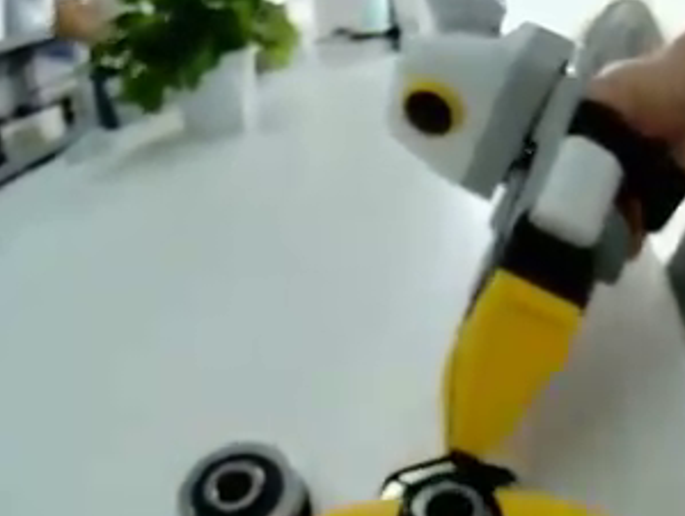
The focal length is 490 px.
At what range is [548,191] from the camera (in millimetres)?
131

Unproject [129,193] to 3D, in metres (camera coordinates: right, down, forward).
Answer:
(-0.268, -0.079, 0.565)

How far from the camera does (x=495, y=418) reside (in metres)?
0.122

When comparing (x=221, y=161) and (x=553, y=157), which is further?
(x=221, y=161)

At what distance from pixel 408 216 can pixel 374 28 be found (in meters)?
1.971

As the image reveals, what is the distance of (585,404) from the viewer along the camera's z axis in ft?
0.532

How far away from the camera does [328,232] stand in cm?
34.3

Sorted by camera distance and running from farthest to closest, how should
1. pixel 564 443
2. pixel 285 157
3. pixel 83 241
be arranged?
pixel 285 157 → pixel 83 241 → pixel 564 443

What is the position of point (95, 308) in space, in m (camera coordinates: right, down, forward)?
(-0.173, 0.032, 0.307)

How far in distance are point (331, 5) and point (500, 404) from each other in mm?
5261

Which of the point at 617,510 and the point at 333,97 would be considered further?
the point at 333,97

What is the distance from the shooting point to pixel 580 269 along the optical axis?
0.414 feet

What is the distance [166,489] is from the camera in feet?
0.537

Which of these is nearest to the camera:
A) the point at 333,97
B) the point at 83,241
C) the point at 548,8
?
the point at 83,241

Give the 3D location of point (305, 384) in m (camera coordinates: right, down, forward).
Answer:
(-0.017, 0.054, 0.206)

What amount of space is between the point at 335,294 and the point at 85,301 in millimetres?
192

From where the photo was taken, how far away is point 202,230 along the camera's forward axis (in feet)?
1.297

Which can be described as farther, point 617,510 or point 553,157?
point 553,157

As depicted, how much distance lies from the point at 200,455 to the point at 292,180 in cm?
33.1

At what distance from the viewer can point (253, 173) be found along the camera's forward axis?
1.721 ft

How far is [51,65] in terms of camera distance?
7.755 feet

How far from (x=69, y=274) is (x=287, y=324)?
24.2cm
